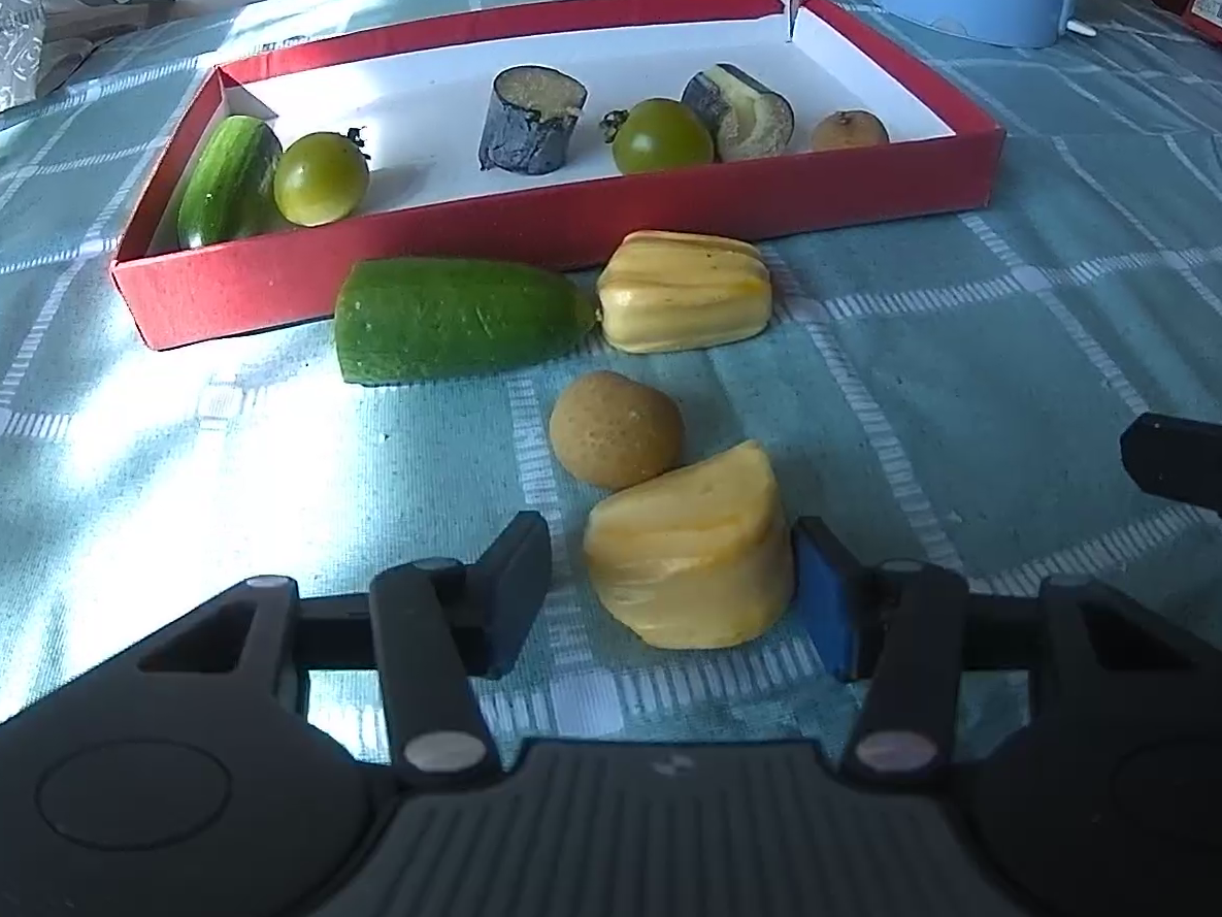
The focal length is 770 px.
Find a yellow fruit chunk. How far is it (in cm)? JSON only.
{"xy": [687, 553], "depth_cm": 13.8}
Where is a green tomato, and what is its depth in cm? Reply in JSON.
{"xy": [321, 181], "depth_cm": 23.9}
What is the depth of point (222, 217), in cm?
22.5
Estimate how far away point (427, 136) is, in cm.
31.1
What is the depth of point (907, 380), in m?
0.214
